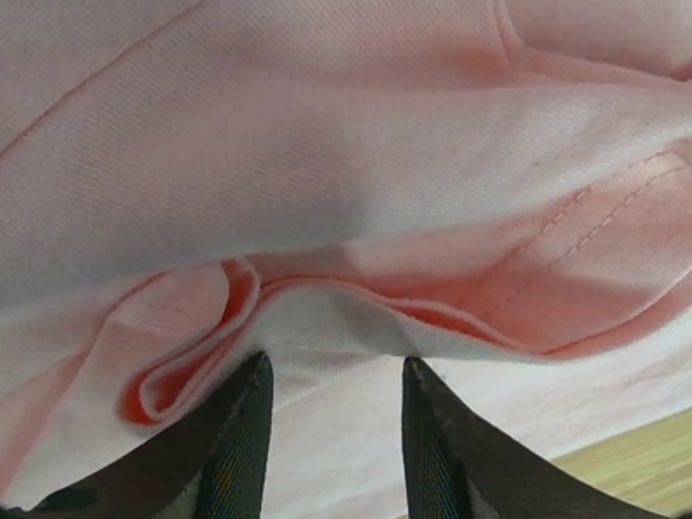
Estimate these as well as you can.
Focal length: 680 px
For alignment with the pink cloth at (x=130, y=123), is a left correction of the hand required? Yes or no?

yes

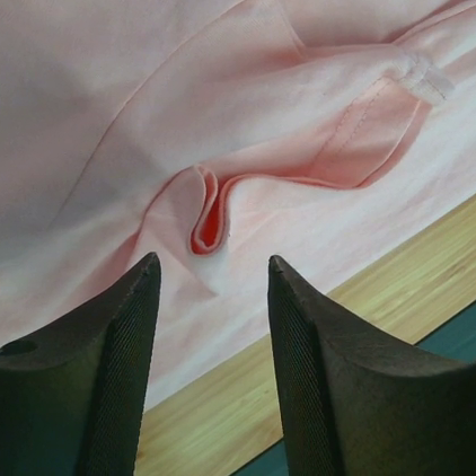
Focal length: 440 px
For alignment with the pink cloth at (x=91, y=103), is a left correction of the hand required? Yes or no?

yes

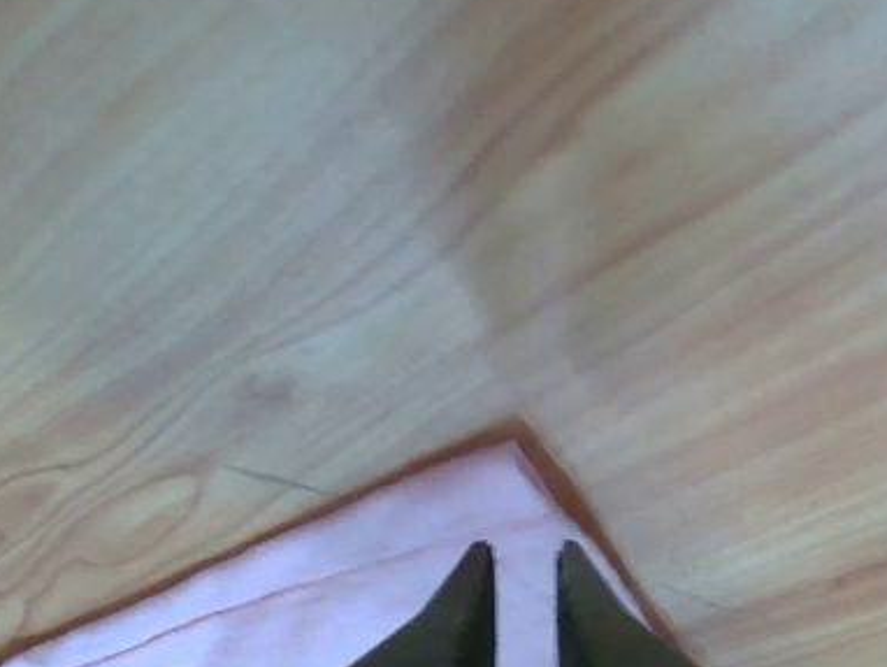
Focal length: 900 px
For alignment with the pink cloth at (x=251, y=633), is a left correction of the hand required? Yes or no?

yes

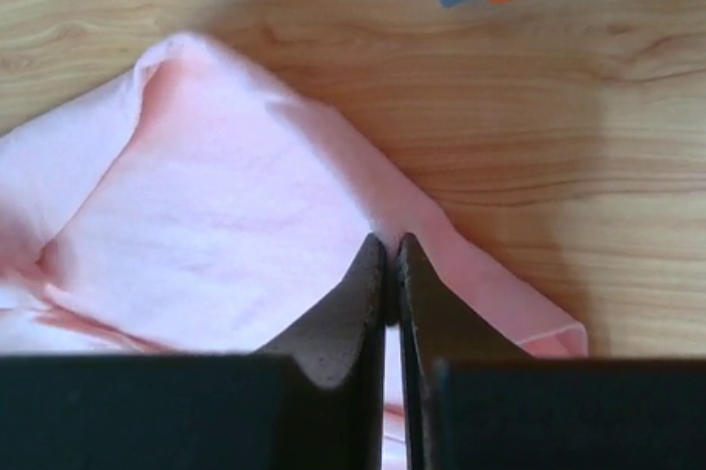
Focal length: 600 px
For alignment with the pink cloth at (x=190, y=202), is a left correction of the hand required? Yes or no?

yes

